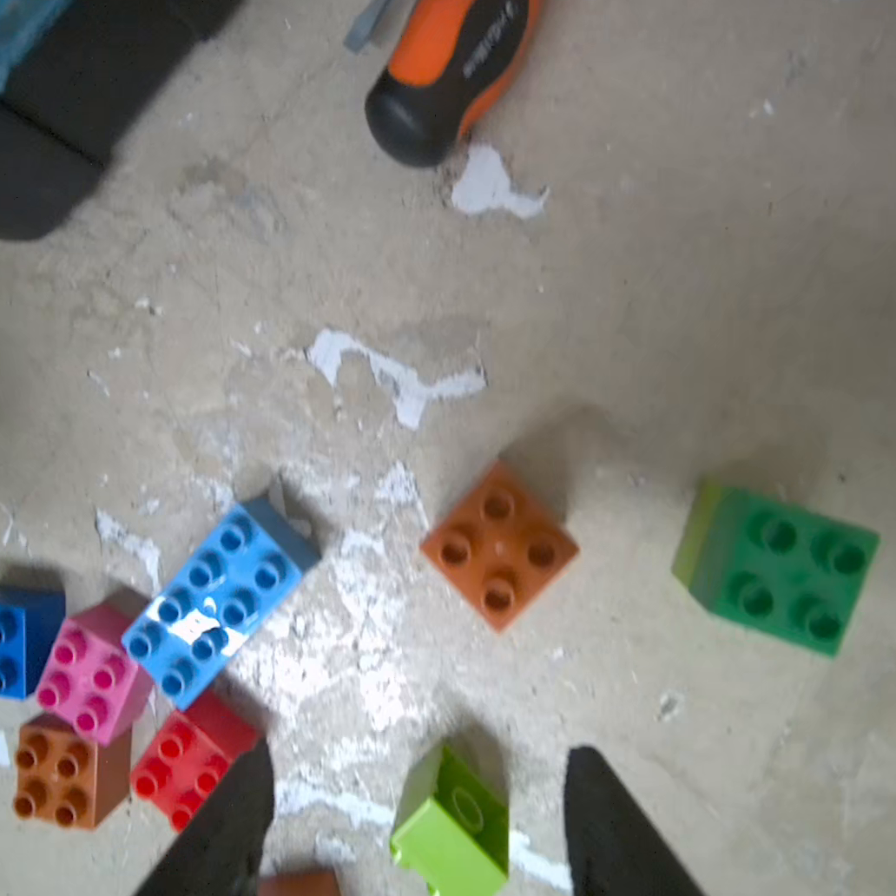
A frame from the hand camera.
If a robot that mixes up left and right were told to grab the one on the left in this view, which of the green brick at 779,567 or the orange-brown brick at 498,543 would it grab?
the green brick
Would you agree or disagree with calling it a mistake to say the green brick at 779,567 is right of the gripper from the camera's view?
disagree
